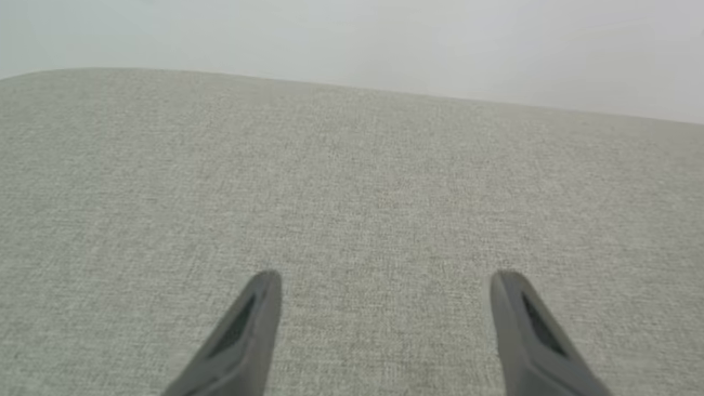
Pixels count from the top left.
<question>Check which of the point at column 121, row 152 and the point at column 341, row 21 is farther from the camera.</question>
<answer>The point at column 341, row 21.</answer>
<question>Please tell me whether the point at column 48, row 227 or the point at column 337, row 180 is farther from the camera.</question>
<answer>The point at column 337, row 180.</answer>
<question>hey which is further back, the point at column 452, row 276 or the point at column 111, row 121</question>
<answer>The point at column 111, row 121.</answer>
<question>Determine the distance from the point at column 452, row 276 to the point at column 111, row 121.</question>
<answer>About 20.1 cm.</answer>
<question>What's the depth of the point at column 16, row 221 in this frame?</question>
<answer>About 20.6 cm.</answer>
